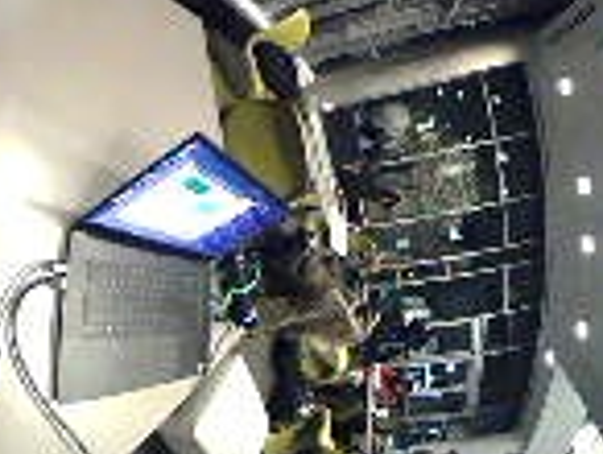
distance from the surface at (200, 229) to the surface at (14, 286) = 0.30 m
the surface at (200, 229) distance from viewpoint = 0.52 m
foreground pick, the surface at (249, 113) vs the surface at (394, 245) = The surface at (249, 113)
